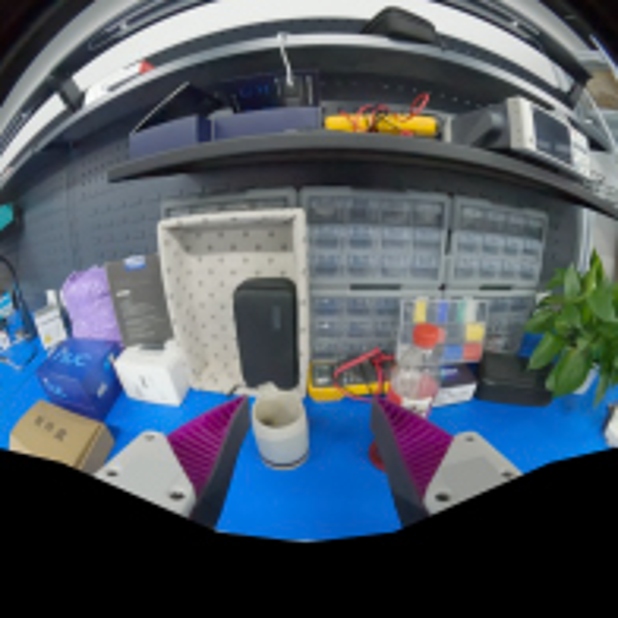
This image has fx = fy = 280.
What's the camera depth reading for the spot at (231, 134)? About 49.6 cm
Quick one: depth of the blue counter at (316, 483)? About 44.8 cm
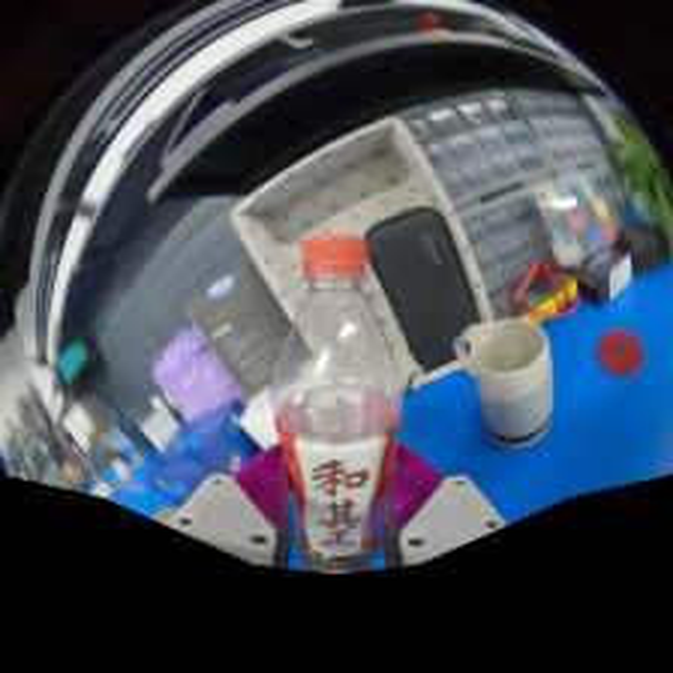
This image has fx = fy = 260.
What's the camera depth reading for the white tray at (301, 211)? About 46.0 cm
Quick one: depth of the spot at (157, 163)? About 52.4 cm
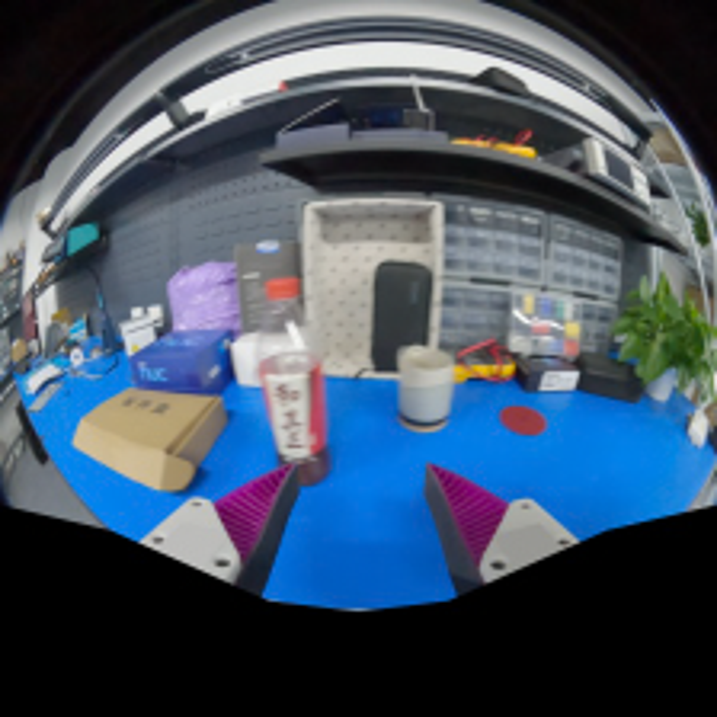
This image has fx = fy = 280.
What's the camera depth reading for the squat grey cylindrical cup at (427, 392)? About 43.7 cm
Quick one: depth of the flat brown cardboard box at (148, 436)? About 31.7 cm
